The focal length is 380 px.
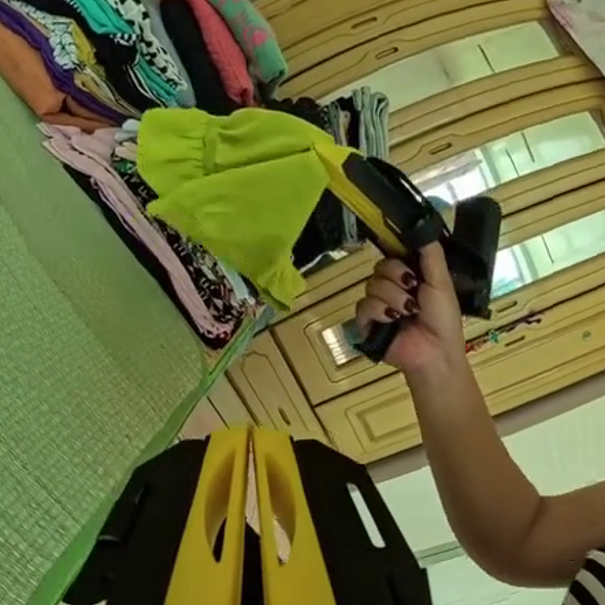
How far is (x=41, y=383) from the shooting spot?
384mm

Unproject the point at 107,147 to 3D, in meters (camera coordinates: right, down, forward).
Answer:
(-0.401, -0.369, 0.776)

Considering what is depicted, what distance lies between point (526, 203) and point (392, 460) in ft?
5.152

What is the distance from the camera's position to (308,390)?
205.0 cm

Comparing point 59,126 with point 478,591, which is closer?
point 59,126

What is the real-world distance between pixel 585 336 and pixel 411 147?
4.237 ft

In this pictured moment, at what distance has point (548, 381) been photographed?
1889 mm

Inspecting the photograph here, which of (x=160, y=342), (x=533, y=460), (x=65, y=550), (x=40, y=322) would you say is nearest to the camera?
(x=65, y=550)

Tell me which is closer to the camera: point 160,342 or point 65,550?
point 65,550

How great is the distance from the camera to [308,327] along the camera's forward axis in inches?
78.00

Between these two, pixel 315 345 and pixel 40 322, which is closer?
pixel 40 322

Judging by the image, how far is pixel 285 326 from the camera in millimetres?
1982

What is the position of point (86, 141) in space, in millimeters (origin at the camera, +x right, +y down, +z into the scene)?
(-432, -378, 741)

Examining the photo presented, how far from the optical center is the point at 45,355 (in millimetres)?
414

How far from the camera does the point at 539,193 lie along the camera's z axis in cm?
175.6

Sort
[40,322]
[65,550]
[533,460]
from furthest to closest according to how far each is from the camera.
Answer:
[533,460], [40,322], [65,550]

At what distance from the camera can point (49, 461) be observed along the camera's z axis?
33.1 centimetres

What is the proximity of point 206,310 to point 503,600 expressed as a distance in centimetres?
305.7

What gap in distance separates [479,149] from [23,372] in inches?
77.86

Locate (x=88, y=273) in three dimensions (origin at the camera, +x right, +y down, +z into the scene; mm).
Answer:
(-347, -69, 590)

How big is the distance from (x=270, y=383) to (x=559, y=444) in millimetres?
1668

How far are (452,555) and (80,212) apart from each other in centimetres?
266.2

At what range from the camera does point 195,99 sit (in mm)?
1235
